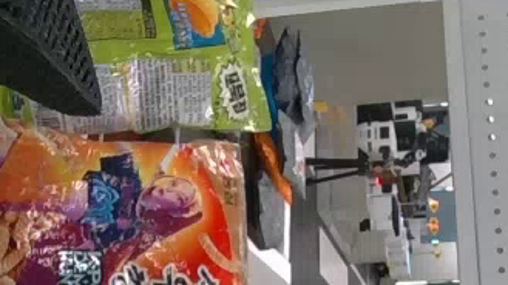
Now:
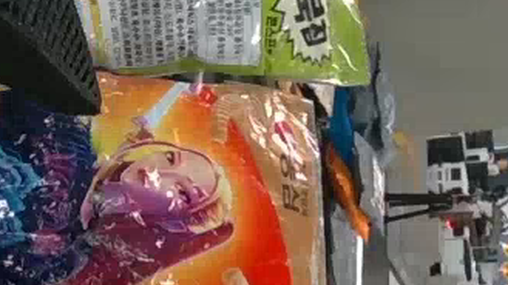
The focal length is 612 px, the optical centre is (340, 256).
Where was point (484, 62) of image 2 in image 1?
[396, 43]
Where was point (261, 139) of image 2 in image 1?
[214, 169]
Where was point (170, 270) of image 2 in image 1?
[175, 234]
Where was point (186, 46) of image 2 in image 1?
[173, 119]
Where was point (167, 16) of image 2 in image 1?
[163, 105]
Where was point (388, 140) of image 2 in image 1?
[308, 115]
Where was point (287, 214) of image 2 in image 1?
[227, 207]
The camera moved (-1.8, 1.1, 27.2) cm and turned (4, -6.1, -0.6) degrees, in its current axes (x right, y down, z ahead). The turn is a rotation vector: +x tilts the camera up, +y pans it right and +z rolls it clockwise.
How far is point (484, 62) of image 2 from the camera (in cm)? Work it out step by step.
Same point in image 1: (396, 43)
Lens distortion: small
Corrected for the turn = (396, 43) rotated by (-4, 6.1, 0.6) degrees = (463, 88)
Disparity in y = 88 - 62 = 26 px
Pixels from centre = 88 - 256 = -168 px
Depth = (focal length * move down - pixels from centre * move ahead) / disparity = (612 * 1.1 - (-168) * 27.2) / 26 = (673.2 - (-4569.6)) / 26 = 5242.8 / 26 = 201.6 cm
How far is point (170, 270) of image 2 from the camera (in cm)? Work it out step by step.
Same point in image 1: (175, 234)
Lens distortion: small
Corrected for the turn = (175, 234) rotated by (-4, 6.1, 0.6) degrees = (243, 275)
Disparity in x = 243 - 170 = 73 px
Pixels from centre = 243 - 340 = -97 px
Depth = (focal length * move right - pixels from centre * move ahead) / disparity = (612 * (-1.8) - (-97) * 27.2) / 73 = (-1101.6 - (-2638.4)) / 73 = 1536.8 / 73 = 21.1 cm
